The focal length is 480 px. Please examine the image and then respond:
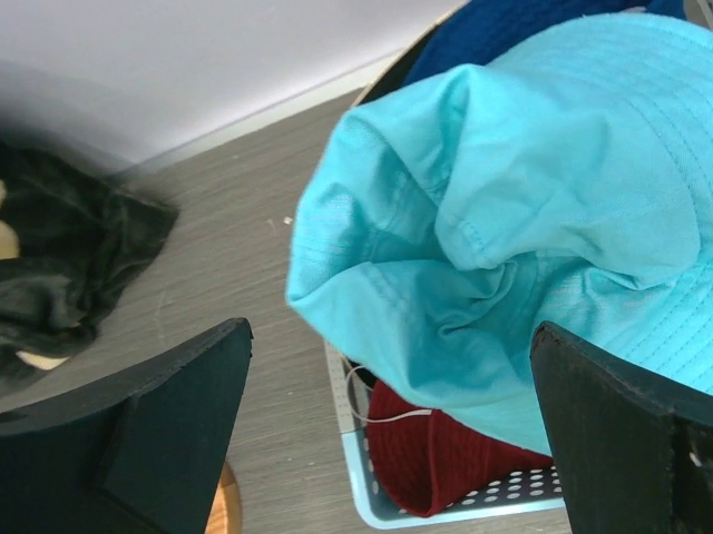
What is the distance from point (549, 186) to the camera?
179 mm

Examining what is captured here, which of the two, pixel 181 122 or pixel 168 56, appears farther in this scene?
pixel 181 122

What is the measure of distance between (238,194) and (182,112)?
99mm

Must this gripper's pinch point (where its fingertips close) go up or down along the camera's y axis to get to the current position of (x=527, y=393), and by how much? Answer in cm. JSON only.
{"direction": "down", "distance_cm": 3.6}

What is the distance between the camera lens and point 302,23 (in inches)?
16.57

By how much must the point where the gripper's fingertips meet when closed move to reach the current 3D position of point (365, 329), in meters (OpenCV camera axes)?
(-0.005, 0.009, 0.072)

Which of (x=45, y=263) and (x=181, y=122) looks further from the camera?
(x=181, y=122)

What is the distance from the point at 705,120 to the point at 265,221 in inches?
15.19

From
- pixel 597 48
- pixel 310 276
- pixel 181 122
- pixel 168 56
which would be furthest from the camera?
pixel 181 122

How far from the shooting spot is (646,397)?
0.263 ft

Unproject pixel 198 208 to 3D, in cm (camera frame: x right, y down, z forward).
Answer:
(-16.2, -6.1, 51.5)

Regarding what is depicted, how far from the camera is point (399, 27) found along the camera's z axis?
442 millimetres

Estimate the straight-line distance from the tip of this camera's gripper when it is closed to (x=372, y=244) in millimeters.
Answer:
93

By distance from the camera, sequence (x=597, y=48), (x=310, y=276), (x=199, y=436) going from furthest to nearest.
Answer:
(x=310, y=276), (x=597, y=48), (x=199, y=436)

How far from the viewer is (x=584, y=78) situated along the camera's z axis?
7.14 inches

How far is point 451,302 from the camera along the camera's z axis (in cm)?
23.9

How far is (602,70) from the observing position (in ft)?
0.596

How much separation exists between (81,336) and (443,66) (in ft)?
1.478

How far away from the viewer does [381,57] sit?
463 mm

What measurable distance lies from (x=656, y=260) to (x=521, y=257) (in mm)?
67

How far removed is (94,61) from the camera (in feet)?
1.373

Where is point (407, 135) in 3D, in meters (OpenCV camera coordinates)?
(0.022, -0.055, 0.201)

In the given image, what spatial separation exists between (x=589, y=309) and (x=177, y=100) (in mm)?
430

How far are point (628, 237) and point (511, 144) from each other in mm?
57

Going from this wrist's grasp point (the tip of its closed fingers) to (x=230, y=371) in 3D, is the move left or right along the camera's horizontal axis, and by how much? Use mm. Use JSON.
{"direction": "left", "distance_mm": 44}

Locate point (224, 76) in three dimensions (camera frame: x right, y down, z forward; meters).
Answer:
(-0.122, -0.178, 0.462)

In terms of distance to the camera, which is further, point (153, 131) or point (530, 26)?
point (153, 131)
